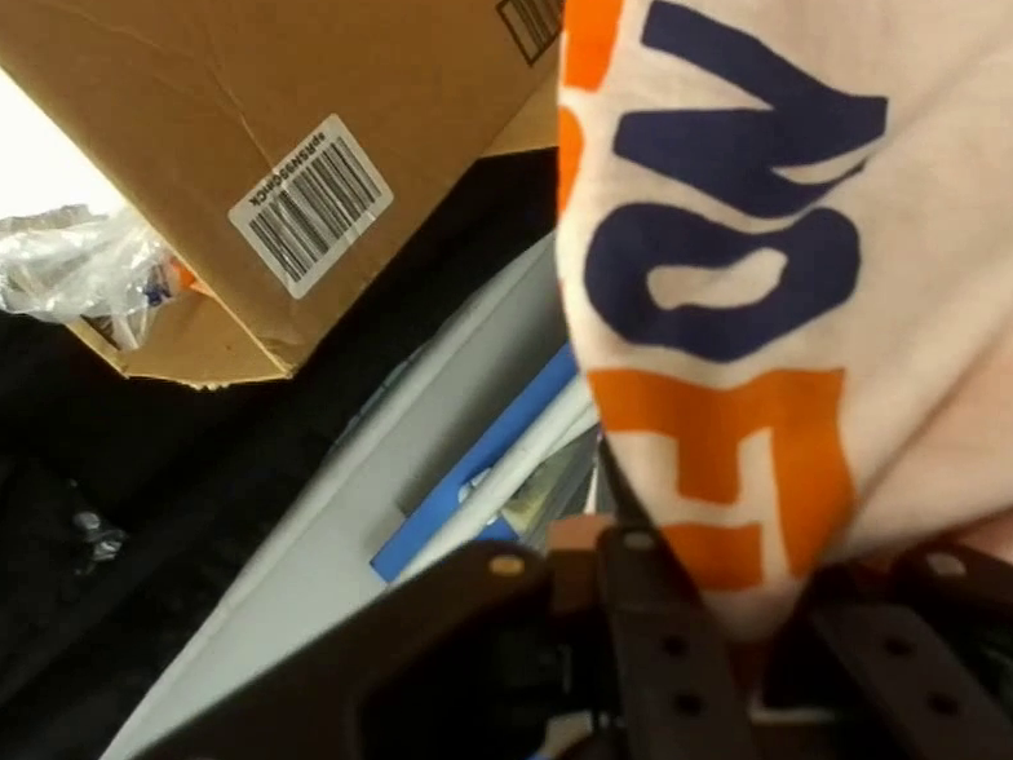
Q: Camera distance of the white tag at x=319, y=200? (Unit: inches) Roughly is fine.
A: 18 inches
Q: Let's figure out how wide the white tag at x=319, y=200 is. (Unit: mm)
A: 49 millimeters
